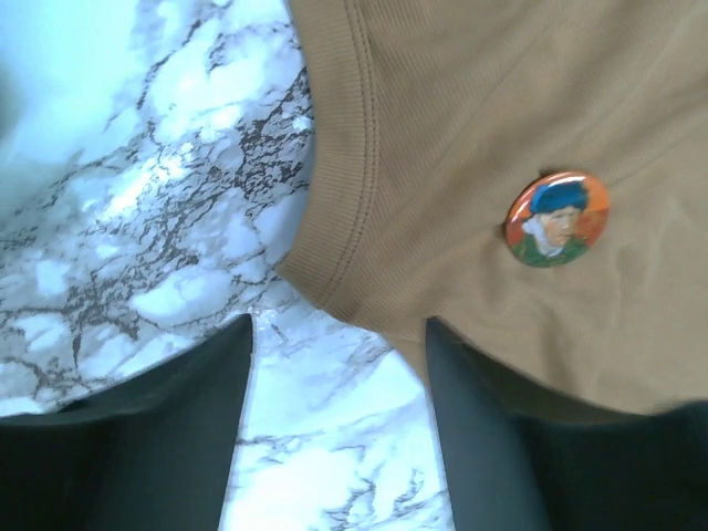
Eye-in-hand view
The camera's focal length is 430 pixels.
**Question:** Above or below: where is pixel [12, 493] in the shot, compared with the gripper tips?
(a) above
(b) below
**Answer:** b

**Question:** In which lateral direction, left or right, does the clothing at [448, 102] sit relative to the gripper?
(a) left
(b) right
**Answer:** b

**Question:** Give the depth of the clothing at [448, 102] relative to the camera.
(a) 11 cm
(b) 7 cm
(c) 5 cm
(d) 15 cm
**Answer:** d

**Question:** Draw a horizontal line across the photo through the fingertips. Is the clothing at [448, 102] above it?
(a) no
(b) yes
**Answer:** b

